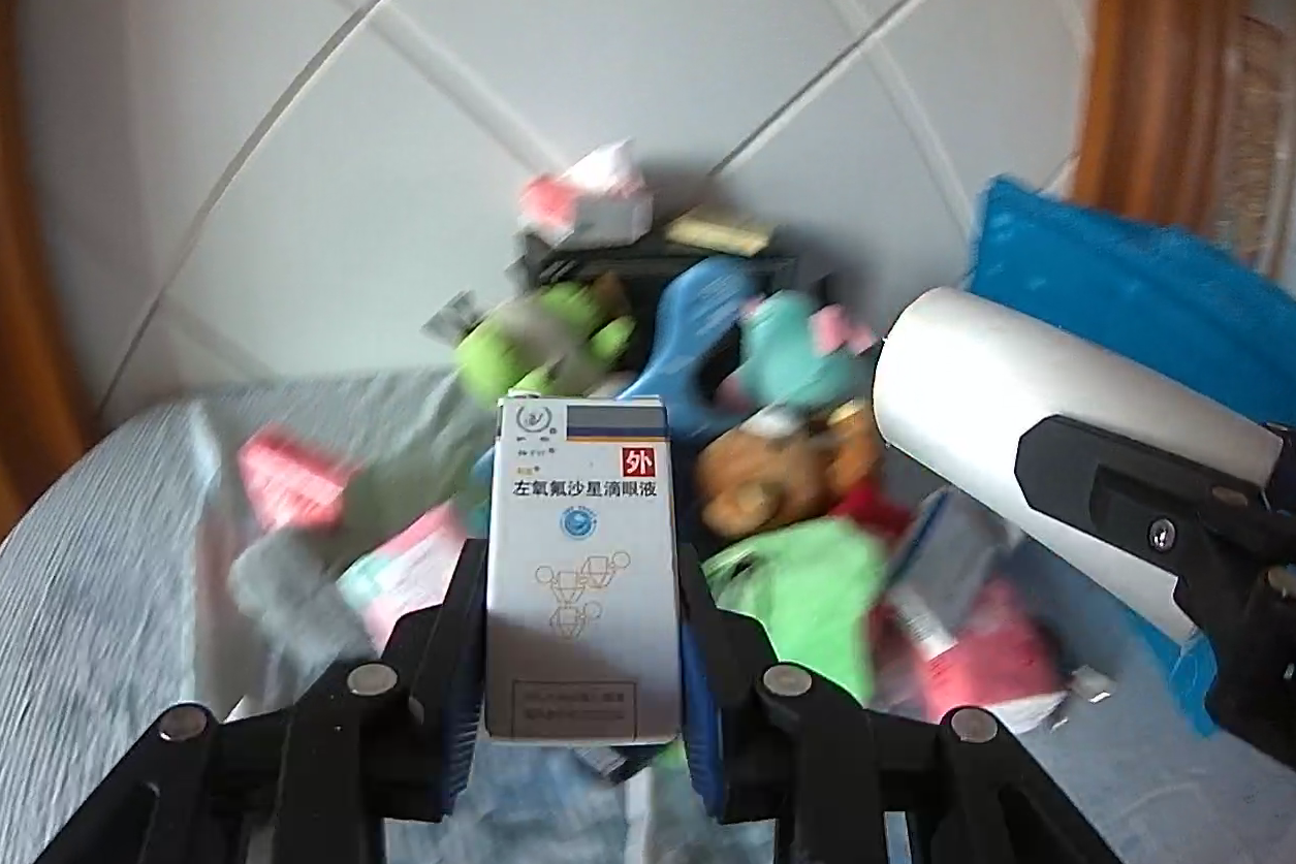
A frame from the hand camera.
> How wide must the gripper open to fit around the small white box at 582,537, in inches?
1.2 in
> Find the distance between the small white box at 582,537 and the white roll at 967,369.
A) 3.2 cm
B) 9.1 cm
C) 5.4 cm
B
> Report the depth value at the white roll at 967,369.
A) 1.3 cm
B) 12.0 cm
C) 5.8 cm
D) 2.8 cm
B
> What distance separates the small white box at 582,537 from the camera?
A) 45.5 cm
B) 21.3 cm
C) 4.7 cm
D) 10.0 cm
D
